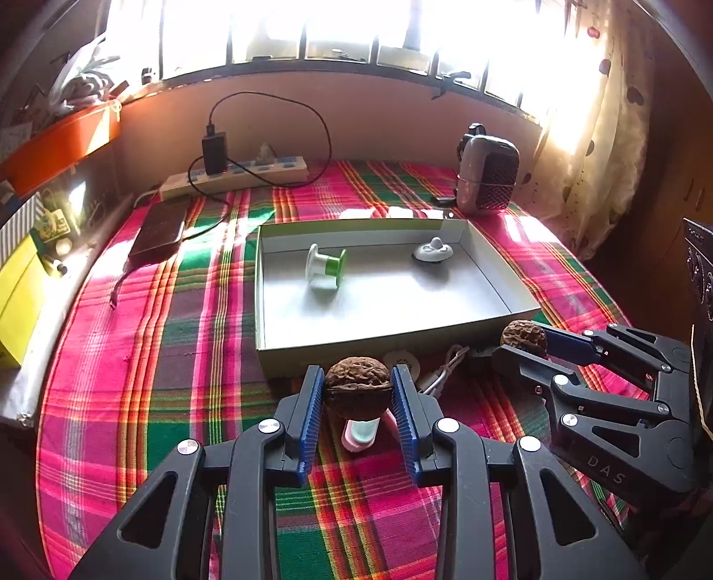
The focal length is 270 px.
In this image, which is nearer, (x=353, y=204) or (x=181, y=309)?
(x=181, y=309)

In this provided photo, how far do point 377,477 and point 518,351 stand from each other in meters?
0.110

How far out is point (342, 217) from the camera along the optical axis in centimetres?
34.0

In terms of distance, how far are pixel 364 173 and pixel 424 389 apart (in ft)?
1.412

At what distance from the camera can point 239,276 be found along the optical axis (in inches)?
9.72

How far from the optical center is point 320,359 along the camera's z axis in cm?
17.4

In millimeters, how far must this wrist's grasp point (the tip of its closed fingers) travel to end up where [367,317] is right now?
101

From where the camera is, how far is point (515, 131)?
544mm

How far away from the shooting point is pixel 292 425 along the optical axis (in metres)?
0.078

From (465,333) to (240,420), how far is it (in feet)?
0.571

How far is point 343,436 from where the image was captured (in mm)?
148

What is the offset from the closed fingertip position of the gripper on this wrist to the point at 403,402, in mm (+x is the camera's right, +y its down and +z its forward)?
(17, 0, -40)

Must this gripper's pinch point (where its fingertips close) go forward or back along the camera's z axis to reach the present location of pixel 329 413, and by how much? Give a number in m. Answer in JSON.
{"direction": "forward", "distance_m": 0.039}

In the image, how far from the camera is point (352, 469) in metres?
0.145

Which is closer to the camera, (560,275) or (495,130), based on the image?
(560,275)

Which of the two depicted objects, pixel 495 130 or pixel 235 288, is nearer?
pixel 235 288

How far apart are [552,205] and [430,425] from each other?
0.846m

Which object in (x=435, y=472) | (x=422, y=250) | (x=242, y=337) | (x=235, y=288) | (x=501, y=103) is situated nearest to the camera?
(x=435, y=472)

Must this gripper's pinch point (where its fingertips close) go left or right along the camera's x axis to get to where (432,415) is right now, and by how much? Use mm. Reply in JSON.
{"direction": "right", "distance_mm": 26}

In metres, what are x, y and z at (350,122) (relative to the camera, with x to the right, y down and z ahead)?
(-0.013, -0.362, 0.466)

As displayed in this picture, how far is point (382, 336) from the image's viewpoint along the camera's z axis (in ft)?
0.563

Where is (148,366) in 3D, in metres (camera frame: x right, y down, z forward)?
(-0.166, 0.051, 0.169)

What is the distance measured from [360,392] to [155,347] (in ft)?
0.606

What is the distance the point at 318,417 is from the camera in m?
0.099

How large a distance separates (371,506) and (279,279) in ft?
0.658

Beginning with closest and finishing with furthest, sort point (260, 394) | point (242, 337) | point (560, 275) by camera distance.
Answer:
1. point (260, 394)
2. point (242, 337)
3. point (560, 275)

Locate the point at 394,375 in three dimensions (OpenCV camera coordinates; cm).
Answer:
(1.6, 3.0, 11.1)
